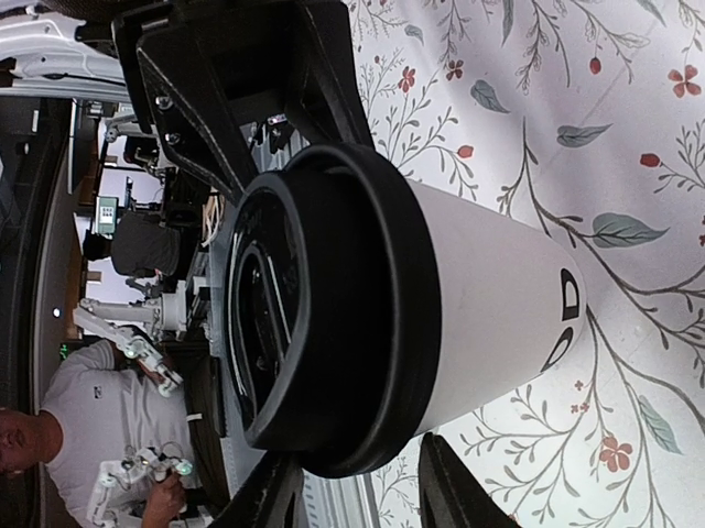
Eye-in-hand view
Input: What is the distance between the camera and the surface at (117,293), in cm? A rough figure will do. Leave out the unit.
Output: 286
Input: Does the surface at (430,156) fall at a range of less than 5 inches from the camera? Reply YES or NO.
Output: NO
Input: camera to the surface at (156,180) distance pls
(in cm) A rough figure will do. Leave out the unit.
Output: 337
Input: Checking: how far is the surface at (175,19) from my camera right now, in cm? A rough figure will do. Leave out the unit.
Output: 11
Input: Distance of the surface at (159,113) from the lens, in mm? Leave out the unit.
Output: 131
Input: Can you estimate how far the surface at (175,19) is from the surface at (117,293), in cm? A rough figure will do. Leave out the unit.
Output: 343
